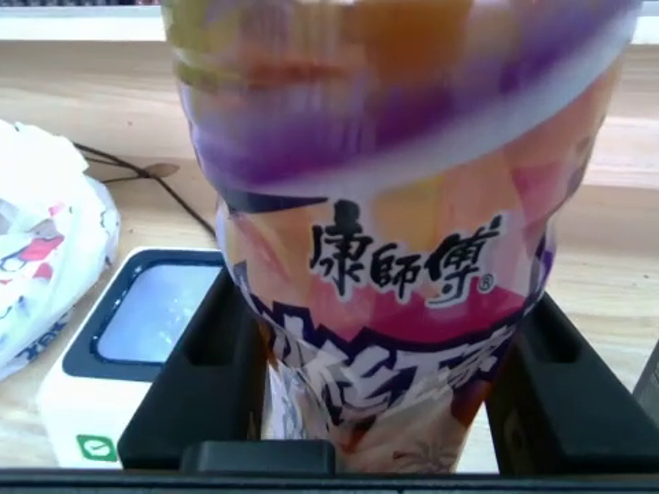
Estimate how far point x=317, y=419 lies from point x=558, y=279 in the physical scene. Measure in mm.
321 mm
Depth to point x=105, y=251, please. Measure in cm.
35 cm
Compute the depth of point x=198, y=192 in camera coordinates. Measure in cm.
50 cm
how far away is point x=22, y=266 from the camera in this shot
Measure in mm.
386 mm
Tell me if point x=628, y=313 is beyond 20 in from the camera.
No
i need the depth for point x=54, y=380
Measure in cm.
21 cm
